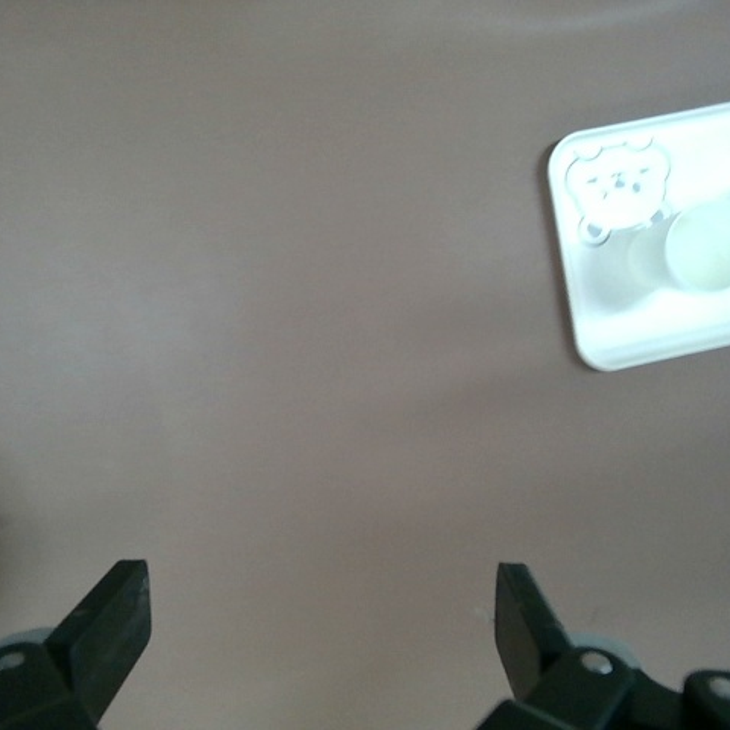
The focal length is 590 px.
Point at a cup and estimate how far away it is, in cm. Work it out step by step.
Pixel: (709, 247)
Opposite edges: (677, 215), (711, 291)
Size in pixels = √((711 − 677)² + (291 − 215)²) = 83 px
Real size ≈ 7.1 cm
Depth = focal length × real size ÷ size in pixels = 590 × 7.1 ÷ 83 = 50.5 cm
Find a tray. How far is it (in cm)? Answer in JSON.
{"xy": [659, 342], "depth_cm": 56.4}
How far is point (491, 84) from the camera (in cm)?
53.5
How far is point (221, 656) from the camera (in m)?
0.568
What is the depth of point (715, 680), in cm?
9.7
